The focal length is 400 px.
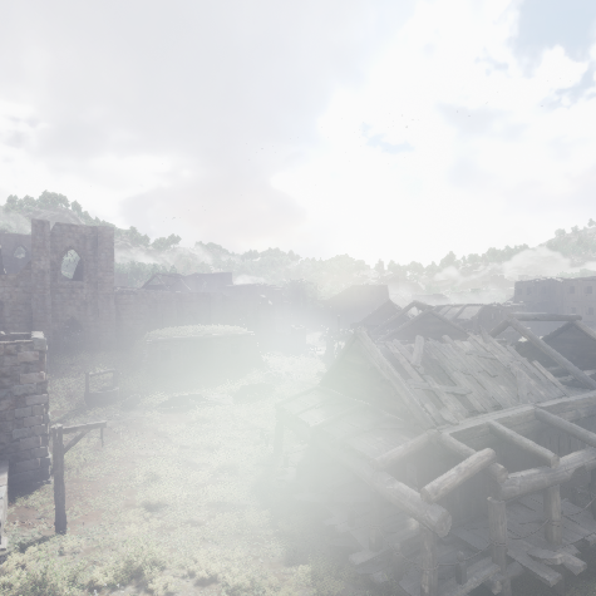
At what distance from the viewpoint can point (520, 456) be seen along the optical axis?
13.8 m

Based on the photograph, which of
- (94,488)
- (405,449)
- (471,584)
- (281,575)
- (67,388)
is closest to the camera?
(471,584)

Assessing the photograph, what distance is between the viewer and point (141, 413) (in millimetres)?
24720

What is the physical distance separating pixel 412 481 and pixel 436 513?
633 centimetres

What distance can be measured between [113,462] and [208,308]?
23535 millimetres

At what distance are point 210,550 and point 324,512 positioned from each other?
428 centimetres

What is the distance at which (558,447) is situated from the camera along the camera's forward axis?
1465 centimetres

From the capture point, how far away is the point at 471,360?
16969 mm

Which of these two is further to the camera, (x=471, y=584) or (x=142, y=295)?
(x=142, y=295)

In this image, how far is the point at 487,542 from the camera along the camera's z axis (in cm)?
1168

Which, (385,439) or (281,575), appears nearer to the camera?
(281,575)

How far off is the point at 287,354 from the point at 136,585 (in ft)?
111

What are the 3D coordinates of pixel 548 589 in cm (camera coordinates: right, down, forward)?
(738, 860, 1112)

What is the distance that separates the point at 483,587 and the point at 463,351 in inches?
365

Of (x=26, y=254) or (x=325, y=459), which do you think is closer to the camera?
(x=325, y=459)

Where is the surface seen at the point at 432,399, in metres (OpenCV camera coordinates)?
(5.04, 3.86, 14.60)

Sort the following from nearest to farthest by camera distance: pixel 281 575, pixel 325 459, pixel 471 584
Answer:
pixel 471 584
pixel 281 575
pixel 325 459

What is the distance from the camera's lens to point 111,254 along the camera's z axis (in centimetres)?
3671

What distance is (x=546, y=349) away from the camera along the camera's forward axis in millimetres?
18632

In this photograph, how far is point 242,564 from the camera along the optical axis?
38.8 ft

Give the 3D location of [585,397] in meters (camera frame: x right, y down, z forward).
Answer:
(11.73, 4.11, 15.57)

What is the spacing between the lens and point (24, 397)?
16109mm

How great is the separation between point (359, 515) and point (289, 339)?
33.4 meters
